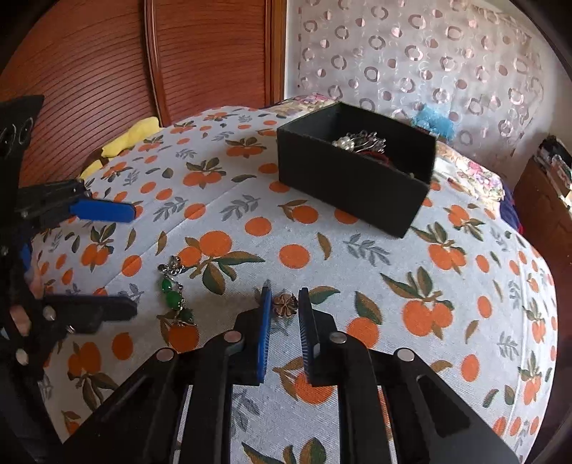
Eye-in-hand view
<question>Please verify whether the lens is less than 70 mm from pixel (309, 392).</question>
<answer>No</answer>
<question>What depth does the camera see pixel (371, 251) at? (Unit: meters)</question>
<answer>0.158 m</answer>
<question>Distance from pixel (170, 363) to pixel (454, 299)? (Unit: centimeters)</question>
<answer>18.5 cm</answer>
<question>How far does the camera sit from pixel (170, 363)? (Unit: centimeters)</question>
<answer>6.0 cm</answer>
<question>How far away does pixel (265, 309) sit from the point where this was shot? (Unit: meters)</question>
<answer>0.097 m</answer>
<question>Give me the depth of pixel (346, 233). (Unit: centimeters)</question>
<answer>16.8 cm</answer>
